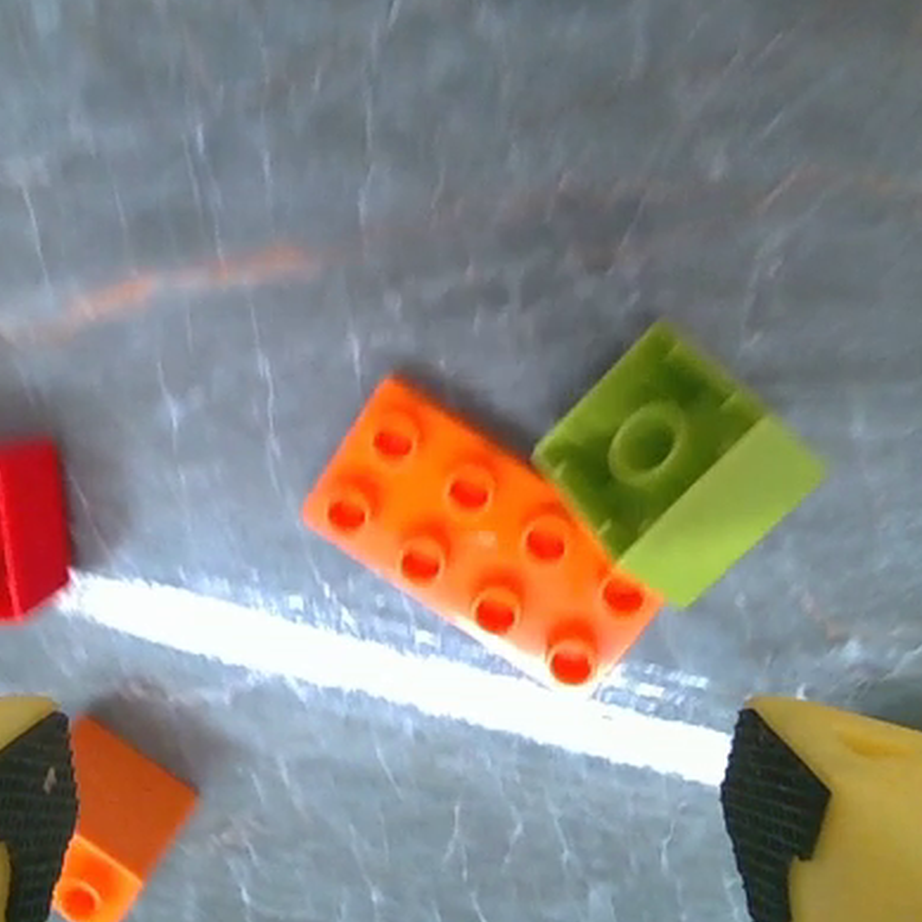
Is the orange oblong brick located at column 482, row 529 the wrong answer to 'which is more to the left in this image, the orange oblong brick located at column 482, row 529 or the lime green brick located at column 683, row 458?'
no
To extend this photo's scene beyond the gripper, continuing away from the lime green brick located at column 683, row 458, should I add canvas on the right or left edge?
left
